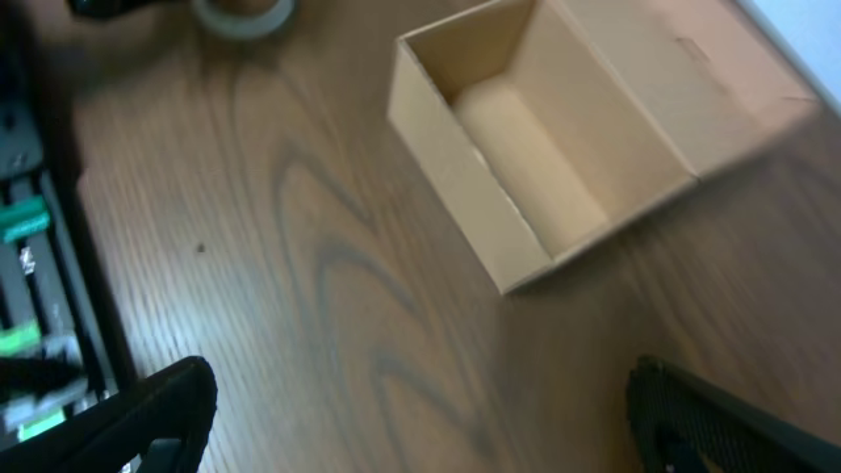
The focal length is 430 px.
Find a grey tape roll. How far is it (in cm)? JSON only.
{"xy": [234, 26], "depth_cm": 39.4}
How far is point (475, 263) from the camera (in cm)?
36.2
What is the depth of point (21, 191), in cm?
31.3
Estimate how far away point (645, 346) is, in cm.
35.7
